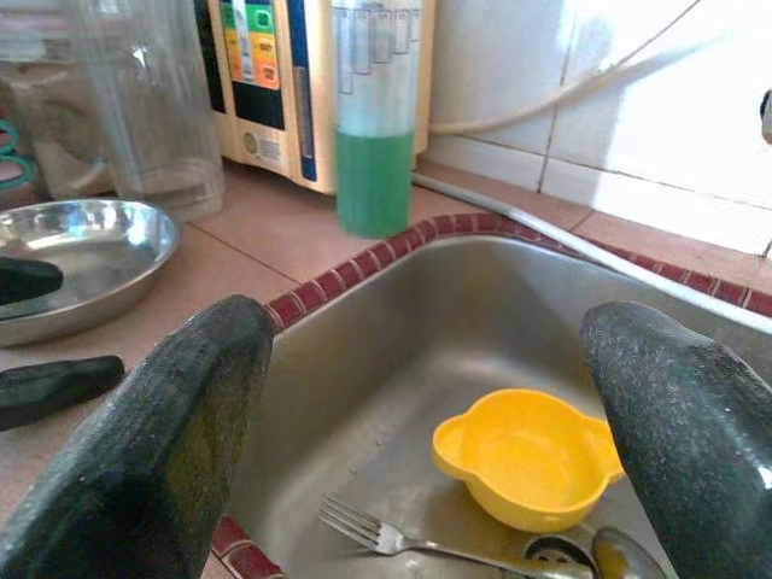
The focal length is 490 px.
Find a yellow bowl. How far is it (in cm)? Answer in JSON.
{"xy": [537, 461], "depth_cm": 37.6}
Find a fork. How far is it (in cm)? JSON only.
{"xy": [374, 533], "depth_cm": 34.8}
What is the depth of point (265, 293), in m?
0.324
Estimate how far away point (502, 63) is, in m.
0.451
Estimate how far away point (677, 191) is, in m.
0.403
